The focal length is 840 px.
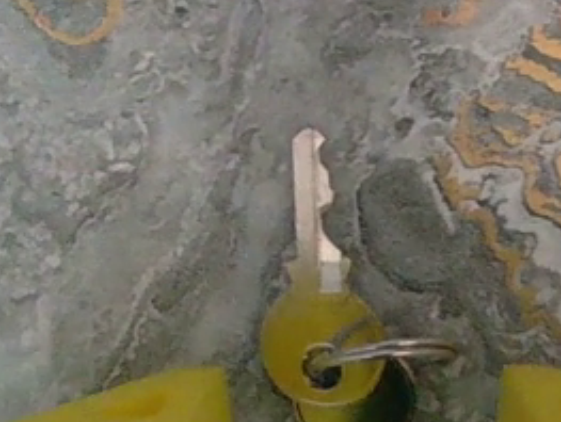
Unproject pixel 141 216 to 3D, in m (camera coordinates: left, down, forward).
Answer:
(0.015, 0.000, 0.095)

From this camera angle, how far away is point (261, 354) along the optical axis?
9.8 centimetres

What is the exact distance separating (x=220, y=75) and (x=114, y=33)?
0.012 meters

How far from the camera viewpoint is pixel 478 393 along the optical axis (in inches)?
3.87

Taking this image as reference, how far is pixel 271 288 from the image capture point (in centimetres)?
9.6

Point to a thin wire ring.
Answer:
[395, 352]

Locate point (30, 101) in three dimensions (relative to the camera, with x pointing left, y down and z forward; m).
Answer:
(0.027, -0.012, 0.093)

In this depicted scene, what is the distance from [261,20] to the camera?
0.294 ft

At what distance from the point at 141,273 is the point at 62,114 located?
2.0 centimetres

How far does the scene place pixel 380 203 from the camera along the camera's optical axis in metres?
0.094

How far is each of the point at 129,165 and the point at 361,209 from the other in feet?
0.086

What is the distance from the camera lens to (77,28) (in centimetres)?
9.1

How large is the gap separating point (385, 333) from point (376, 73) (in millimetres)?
30

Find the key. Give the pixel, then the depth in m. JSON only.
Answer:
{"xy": [314, 224], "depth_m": 0.094}

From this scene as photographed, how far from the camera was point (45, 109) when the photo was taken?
93 millimetres

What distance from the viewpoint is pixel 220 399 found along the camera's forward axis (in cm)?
9.2
